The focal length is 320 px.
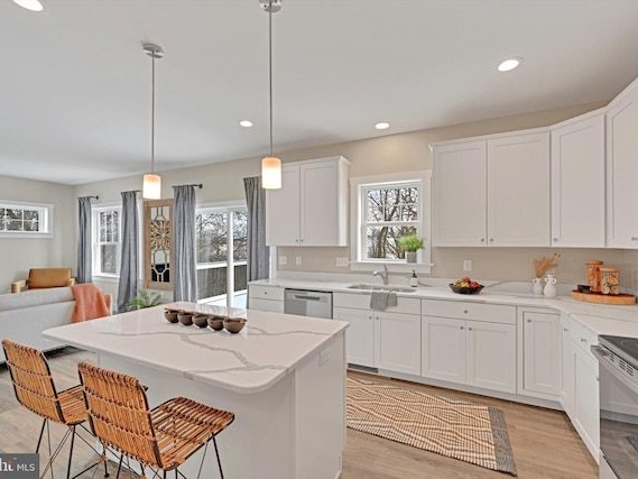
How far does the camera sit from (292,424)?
4.83 ft

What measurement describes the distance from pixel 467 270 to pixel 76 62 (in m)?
3.93

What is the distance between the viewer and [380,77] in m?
2.60

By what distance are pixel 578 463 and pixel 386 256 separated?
246 centimetres

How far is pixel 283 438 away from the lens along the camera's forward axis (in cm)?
151

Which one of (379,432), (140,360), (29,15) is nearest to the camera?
(140,360)

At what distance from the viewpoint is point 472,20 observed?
1.93 m

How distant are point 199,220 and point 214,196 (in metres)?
0.61

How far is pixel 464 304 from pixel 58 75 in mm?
3889

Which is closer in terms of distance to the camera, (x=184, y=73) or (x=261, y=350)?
(x=261, y=350)

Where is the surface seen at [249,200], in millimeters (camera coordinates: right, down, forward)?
(-1007, -569, 4693)

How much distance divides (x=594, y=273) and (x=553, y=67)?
1.73 m

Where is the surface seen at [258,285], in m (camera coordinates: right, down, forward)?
(-0.76, 0.58, 4.06)

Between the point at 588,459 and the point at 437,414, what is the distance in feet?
3.15

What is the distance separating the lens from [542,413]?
2.68 metres

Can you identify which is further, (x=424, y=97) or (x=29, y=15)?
(x=424, y=97)

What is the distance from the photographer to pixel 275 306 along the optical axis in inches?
155

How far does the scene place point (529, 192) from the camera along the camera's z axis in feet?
9.77

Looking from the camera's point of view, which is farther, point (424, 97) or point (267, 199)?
point (267, 199)

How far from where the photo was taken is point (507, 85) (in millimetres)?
2708

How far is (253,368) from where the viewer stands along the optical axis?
1336mm

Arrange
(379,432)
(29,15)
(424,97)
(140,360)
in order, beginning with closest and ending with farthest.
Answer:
(140,360) < (29,15) < (379,432) < (424,97)

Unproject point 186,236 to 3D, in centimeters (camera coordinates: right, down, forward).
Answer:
(-217, -6, 531)
